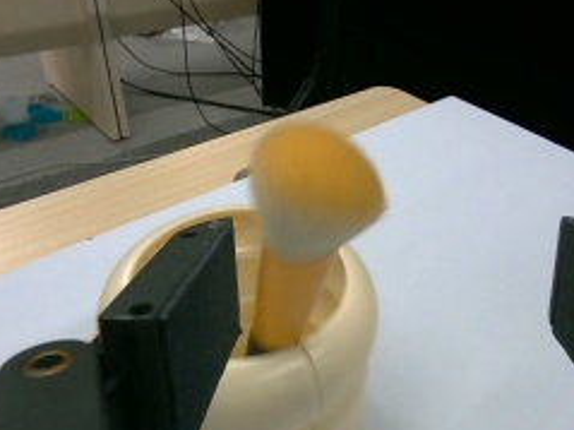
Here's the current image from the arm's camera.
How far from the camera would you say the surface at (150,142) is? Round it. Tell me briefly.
Close to 181 centimeters.
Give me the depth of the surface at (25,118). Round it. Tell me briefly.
185 centimeters from the camera.
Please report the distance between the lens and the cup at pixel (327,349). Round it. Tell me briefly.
Maybe 17 centimeters.
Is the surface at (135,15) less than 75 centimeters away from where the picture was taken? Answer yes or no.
no
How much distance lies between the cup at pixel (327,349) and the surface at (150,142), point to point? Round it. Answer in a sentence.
It's about 173 centimeters.
